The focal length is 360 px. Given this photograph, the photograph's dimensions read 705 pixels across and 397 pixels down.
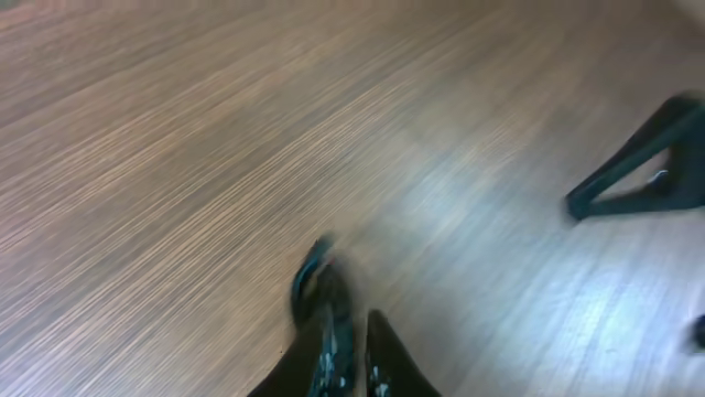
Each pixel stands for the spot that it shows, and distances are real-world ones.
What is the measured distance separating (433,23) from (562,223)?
261mm

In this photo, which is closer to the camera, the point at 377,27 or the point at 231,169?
the point at 231,169

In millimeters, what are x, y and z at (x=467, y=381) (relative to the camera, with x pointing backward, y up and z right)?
(-274, -140, 89)

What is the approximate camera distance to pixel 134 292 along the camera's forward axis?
237 mm

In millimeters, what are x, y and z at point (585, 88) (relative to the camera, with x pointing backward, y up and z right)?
(-443, 138, 291)

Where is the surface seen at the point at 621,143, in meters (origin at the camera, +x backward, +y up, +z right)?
(-0.424, 0.067, 0.322)

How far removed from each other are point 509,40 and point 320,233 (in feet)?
1.139

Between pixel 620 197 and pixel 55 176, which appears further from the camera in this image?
pixel 55 176

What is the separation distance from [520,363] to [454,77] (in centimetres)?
28.5

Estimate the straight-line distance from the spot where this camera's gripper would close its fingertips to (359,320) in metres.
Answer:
0.183

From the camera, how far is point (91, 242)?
9.51 inches

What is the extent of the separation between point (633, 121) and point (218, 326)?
522 mm

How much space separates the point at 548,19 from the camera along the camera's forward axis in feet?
1.558

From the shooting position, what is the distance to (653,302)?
13.78 inches

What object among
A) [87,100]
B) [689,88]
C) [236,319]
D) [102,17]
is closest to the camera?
[236,319]

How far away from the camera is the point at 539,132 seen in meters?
0.392

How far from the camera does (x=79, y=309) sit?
0.226 meters

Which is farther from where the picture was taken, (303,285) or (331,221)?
(331,221)

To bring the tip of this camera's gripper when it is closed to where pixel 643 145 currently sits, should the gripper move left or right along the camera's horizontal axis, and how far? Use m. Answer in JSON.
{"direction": "right", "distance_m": 0.144}

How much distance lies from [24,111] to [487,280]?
0.386 metres

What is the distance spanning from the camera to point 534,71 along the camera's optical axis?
429 millimetres

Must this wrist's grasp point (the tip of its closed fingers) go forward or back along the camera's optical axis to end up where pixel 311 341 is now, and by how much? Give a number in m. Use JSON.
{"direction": "back", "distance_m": 0.022}

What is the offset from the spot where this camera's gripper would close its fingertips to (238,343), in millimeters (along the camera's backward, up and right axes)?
(-148, -65, -77)

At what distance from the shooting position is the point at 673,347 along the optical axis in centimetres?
33.7

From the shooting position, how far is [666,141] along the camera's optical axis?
0.172m

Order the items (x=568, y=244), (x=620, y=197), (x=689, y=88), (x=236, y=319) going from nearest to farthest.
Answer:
1. (x=620, y=197)
2. (x=236, y=319)
3. (x=568, y=244)
4. (x=689, y=88)

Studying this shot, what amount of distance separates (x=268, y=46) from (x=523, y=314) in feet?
1.103
